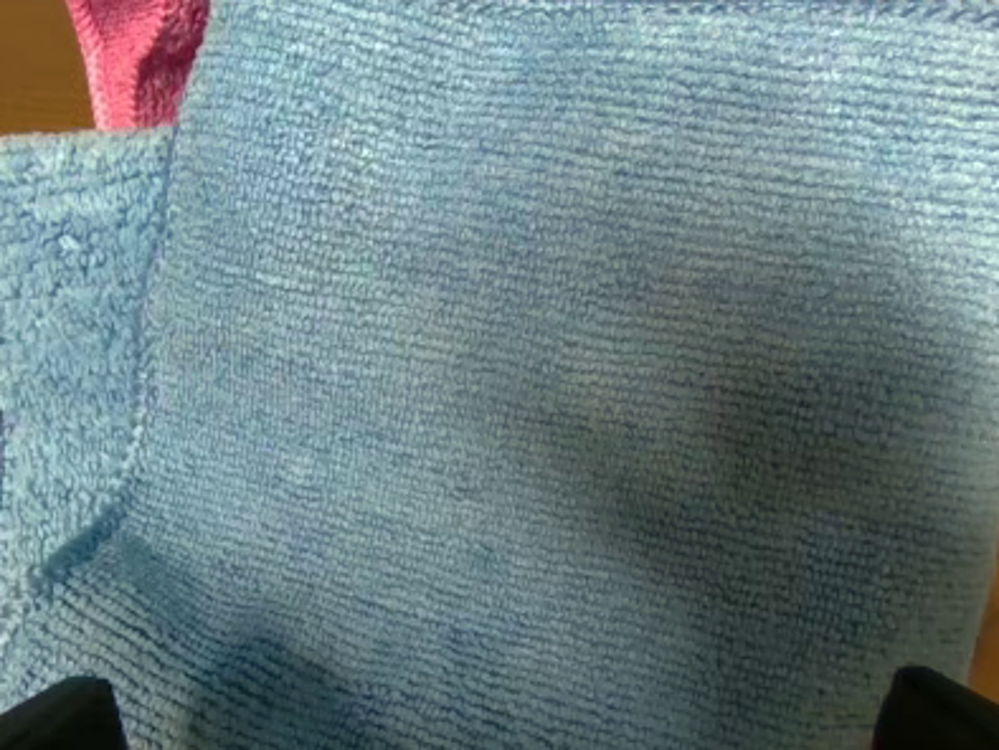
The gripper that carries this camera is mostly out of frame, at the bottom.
gap between jaw tips and the blue cloth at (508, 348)?
[1] 0.054 m [2] 0.215 m [3] 0.107 m
1
